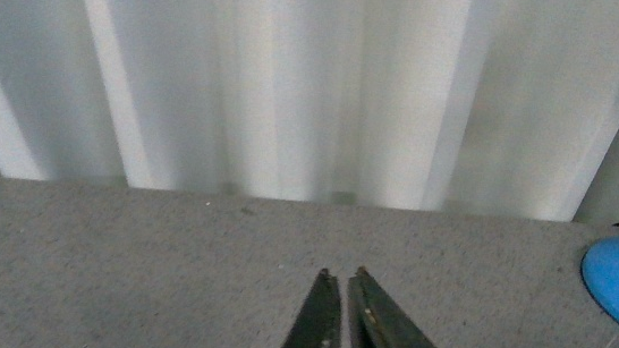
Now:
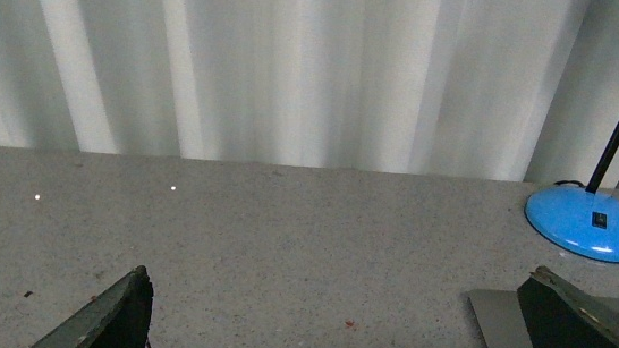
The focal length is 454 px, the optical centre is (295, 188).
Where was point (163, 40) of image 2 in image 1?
[89, 35]
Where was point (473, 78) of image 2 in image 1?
[513, 89]
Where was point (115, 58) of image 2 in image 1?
[27, 59]
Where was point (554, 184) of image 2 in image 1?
[616, 227]
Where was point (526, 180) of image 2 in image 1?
[577, 221]
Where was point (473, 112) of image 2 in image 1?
[510, 133]
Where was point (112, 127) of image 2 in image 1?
[34, 148]
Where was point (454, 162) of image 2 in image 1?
[481, 196]
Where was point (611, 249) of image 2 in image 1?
out of view
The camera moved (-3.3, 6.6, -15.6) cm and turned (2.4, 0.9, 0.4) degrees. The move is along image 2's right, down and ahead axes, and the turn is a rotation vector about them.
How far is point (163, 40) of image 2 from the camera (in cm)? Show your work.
In image 1: (89, 35)
Lens distortion: small
Corrected for the turn = (89, 35) rotated by (-2.4, -0.9, -0.4) degrees = (82, 56)
Shift in x = 82 - 163 = -81 px
Pixels from centre = 82 - 295 = -213 px
Depth = (focal length * move right - pixels from centre * move ahead) / shift = (454 * (-3.3) - (-213) * (-15.6)) / (-81) = (-1498.2 - 3322.8) / (-81) = -4821 / (-81) = 59.5 cm
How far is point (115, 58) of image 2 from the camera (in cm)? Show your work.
In image 1: (27, 59)
Lens distortion: small
Corrected for the turn = (27, 59) rotated by (-2.4, -0.9, -0.4) degrees = (19, 80)
Shift in x = 19 - 115 = -96 px
Pixels from centre = 19 - 295 = -276 px
Depth = (focal length * move right - pixels from centre * move ahead) / shift = (454 * (-3.3) - (-276) * (-15.6)) / (-96) = (-1498.2 - 4305.6) / (-96) = -5803.8 / (-96) = 60.5 cm
